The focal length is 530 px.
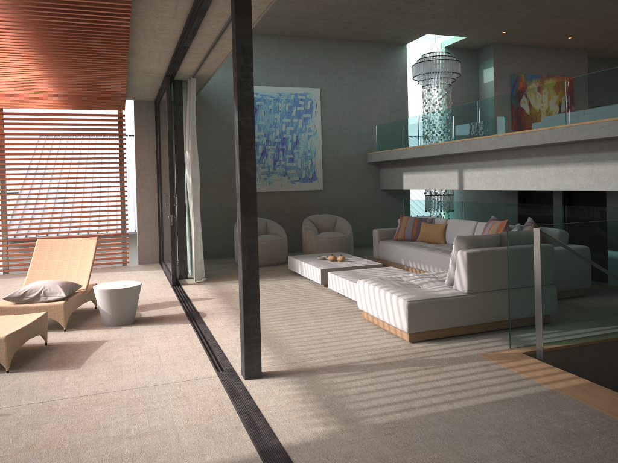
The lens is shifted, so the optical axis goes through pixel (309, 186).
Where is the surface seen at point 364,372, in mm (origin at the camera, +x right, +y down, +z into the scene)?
(398, 1337, 3840)

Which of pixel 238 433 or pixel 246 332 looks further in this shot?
pixel 246 332

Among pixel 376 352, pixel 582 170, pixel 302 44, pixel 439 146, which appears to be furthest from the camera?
pixel 302 44

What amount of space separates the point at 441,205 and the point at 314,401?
7.16 metres

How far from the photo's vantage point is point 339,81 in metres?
10.9

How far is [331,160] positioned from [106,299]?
6.29 m

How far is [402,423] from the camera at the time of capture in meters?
3.01

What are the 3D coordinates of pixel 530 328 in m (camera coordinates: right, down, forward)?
(1.80, 1.16, 4.34)

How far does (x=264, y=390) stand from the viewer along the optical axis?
354 centimetres

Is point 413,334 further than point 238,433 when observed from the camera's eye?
Yes

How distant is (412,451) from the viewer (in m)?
2.70

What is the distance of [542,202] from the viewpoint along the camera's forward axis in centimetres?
934

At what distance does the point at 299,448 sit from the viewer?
2.76 m

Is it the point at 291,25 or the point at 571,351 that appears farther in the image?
the point at 291,25

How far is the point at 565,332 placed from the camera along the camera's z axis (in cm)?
447

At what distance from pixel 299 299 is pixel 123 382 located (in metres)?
2.75

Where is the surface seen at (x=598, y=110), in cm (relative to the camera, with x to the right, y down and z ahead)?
(325, -86, 597)

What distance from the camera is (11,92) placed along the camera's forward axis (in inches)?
295

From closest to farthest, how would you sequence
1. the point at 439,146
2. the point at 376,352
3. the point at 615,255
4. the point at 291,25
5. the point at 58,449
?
1. the point at 58,449
2. the point at 376,352
3. the point at 615,255
4. the point at 439,146
5. the point at 291,25

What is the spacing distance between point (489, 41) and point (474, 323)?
27.5 ft

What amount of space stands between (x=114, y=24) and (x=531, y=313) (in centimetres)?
422

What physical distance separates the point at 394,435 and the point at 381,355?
1.33 metres

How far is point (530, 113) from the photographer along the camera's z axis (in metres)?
6.96
